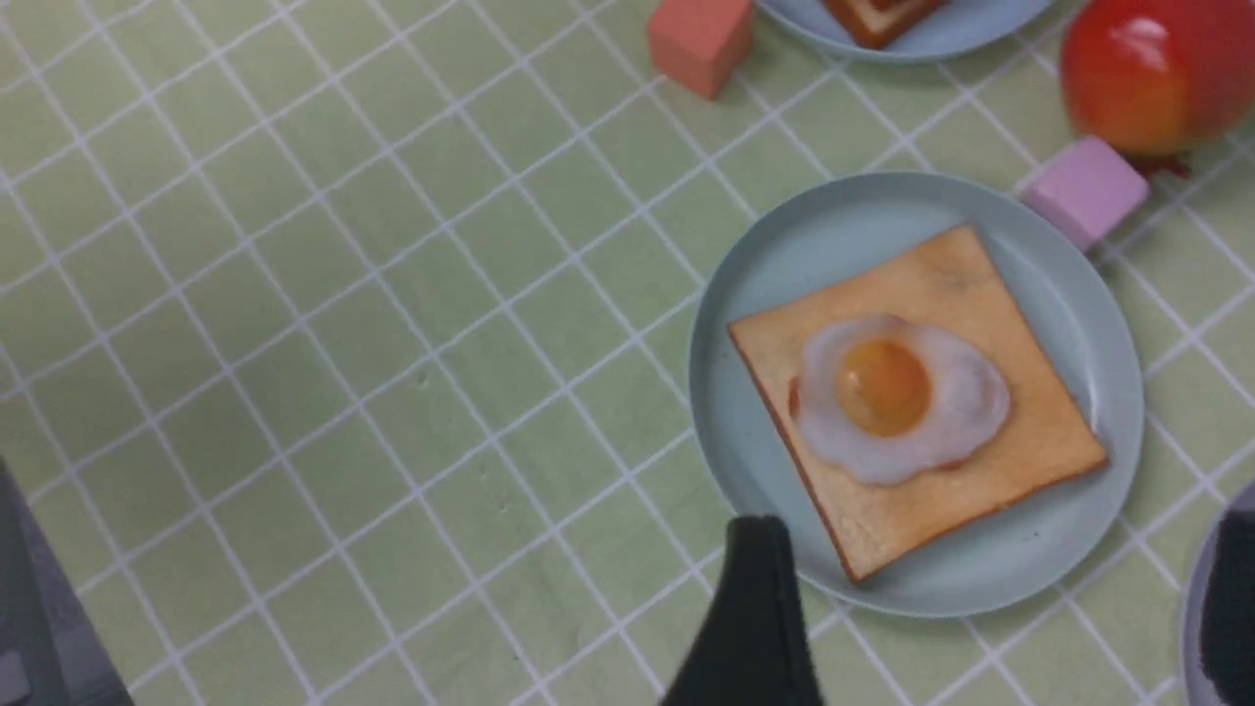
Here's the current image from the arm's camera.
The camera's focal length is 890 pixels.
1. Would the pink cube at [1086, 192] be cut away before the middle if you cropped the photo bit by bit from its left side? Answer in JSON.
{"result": "no"}
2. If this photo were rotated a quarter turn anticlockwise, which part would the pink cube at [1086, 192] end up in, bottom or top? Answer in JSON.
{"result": "top"}
